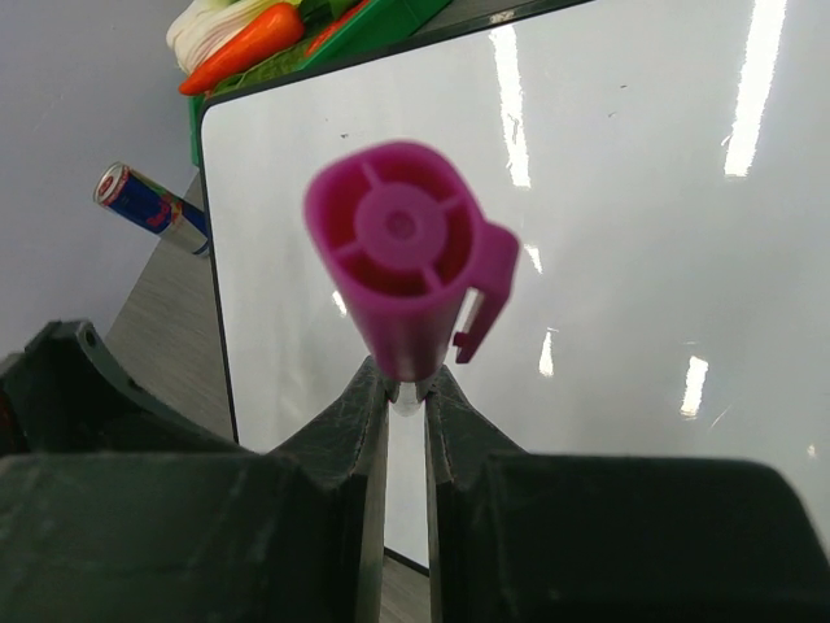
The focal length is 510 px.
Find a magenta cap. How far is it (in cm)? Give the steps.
Pixel: (402, 234)
Endpoints: (341, 293), (484, 219)
Size in pixels = √((484 - 341)² + (293 - 219)²) = 161 px
True size ≈ 1.6 cm
Distance from the camera = focal length × true size / size in pixels = 510 × 1.6 / 161 = 5.1 cm
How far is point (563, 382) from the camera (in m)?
0.225
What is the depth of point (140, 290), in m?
0.686
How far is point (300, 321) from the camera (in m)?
0.332
